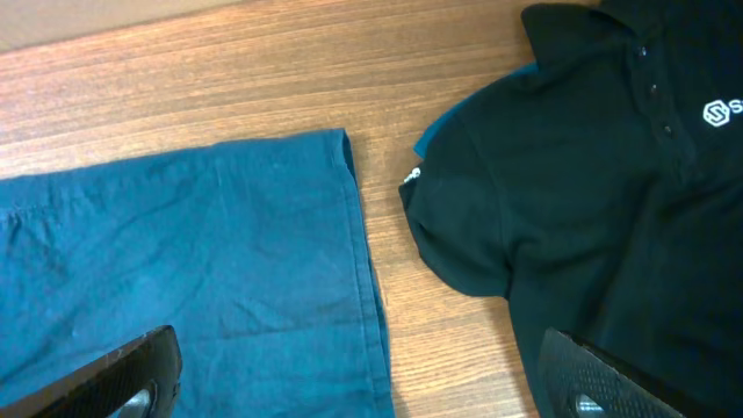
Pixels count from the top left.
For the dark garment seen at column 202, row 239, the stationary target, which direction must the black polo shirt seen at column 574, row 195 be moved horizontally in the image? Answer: left
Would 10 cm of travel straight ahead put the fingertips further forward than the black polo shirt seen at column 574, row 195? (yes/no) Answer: no
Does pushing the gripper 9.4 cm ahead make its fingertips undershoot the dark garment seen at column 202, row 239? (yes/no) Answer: yes
